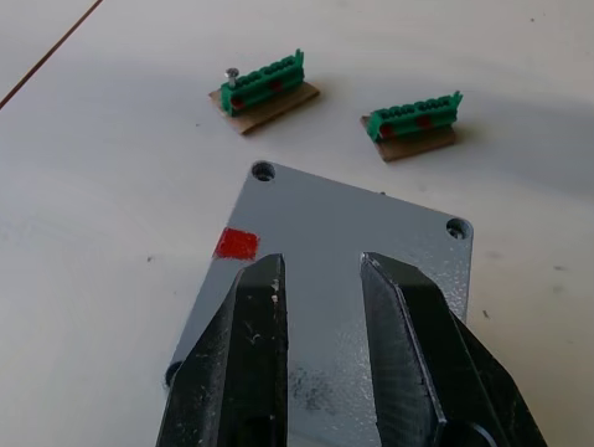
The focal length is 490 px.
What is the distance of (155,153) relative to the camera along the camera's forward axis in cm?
22.4

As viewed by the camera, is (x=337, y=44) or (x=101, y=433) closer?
(x=101, y=433)

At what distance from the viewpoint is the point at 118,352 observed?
16.9cm

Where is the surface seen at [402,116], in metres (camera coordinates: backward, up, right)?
(-0.234, 0.051, 0.050)

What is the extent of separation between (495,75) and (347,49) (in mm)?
87

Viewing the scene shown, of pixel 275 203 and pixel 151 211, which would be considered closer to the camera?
pixel 275 203

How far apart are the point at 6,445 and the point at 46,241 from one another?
0.076 metres

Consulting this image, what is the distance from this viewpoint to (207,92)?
25.0cm

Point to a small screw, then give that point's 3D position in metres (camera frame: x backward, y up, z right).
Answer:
[232, 78], at (-0.229, 0.068, -0.030)

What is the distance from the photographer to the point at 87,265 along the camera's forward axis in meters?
0.186

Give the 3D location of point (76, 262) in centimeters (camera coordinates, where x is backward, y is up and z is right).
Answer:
(-18.6, -1.5, -8.6)

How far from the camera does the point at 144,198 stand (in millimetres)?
209

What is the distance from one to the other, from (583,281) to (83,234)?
0.213 metres

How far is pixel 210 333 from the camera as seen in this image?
0.073 meters

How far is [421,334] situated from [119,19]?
270mm

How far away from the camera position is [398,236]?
5.93 inches

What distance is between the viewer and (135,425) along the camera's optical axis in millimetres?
156

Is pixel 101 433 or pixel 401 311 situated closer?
pixel 401 311

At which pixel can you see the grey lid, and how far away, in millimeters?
(356, 207), 154 millimeters
